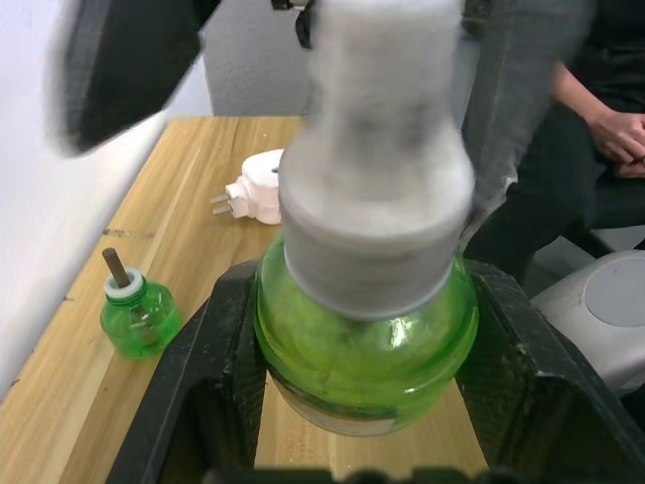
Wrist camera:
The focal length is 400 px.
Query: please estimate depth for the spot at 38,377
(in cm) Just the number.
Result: 24.7
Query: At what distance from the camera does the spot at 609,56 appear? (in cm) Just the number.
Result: 87.1
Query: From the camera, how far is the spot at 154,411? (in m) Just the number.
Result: 0.056
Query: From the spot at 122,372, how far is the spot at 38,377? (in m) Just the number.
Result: 0.052
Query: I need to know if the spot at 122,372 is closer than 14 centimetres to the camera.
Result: No
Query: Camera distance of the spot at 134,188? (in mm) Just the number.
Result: 390
